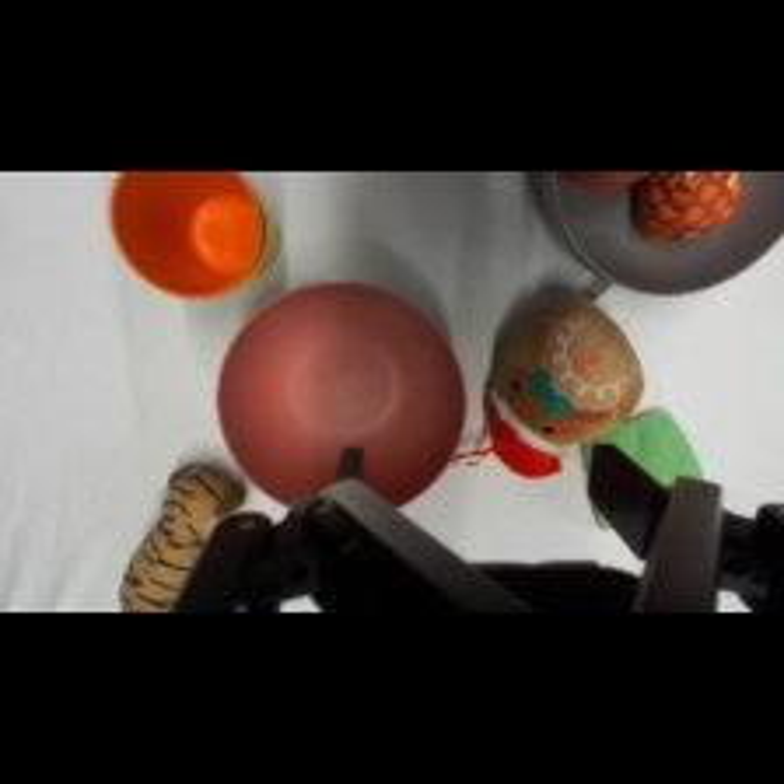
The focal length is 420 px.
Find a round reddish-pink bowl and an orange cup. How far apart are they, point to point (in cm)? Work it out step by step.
Round reddish-pink bowl: at (323, 372), depth: about 34.5 cm
Orange cup: at (190, 236), depth: about 30.4 cm
Offset in the image plane: about 13.1 cm
Depth offset = 34.5 - 30.4 = 4.1 cm
Straight-line distance = sqrt(offset in the image plane^2 + depth offset^2) = sqrt(13.1^2 + 4.1^2) = 13.7 cm
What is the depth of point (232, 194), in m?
0.297
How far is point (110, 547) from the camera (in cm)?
38.3
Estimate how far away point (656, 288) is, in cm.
30.4
